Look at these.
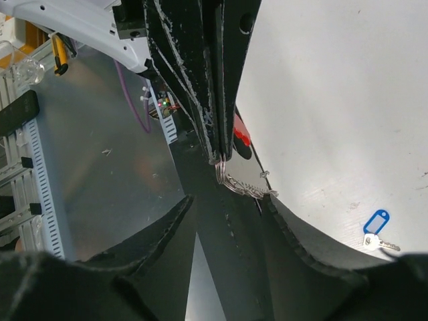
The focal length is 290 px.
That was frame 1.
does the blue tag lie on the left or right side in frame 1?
Right
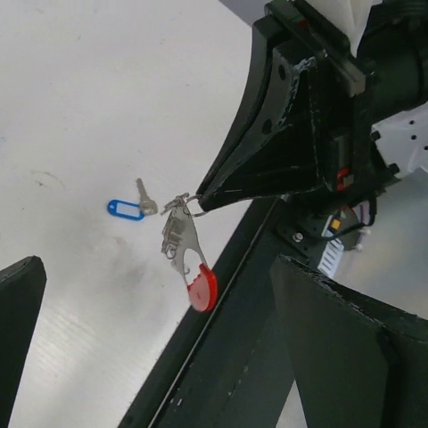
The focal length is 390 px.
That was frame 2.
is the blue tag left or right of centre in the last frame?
Left
